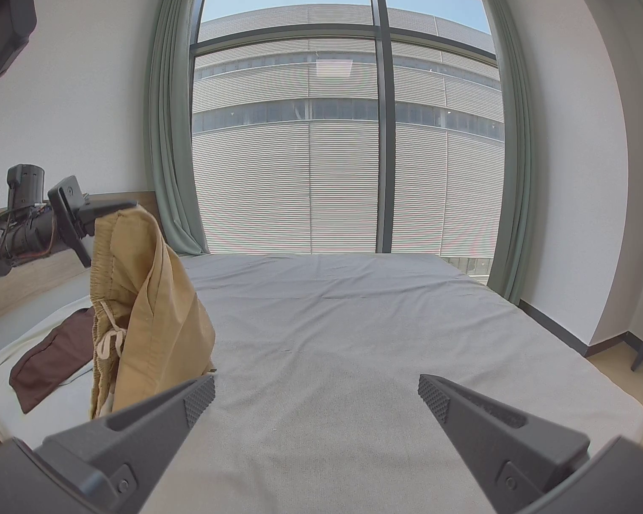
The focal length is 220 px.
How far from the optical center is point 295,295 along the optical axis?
0.83 meters

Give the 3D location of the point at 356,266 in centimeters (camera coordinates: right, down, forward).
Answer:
(19.0, 5.0, 119.0)

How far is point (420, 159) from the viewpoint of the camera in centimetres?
135.1

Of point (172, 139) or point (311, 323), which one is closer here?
point (311, 323)

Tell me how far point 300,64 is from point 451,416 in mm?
1886

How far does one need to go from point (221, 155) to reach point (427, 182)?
144.4 cm

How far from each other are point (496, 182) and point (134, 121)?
8.682ft

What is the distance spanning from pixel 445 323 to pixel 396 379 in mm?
312

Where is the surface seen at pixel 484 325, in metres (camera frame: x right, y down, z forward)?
(0.520, 0.212, 0.582)

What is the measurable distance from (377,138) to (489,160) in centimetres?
86.6

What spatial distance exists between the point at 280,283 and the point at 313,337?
1.383ft

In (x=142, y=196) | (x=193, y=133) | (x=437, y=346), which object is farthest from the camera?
(x=193, y=133)

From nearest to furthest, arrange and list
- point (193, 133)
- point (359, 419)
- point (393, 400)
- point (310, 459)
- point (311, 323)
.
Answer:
point (310, 459) < point (359, 419) < point (393, 400) < point (311, 323) < point (193, 133)

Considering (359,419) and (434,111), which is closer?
(359,419)

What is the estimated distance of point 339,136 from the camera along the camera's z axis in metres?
1.42

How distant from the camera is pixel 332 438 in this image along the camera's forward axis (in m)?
0.29

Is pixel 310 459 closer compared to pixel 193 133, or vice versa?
pixel 310 459

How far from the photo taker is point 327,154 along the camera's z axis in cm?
144.0

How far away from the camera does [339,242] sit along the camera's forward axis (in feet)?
5.20

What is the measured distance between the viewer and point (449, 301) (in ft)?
2.47

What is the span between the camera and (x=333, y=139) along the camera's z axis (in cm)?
141.8

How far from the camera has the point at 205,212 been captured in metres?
1.47

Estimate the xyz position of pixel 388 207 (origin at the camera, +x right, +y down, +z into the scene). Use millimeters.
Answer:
(447, -333, 1413)
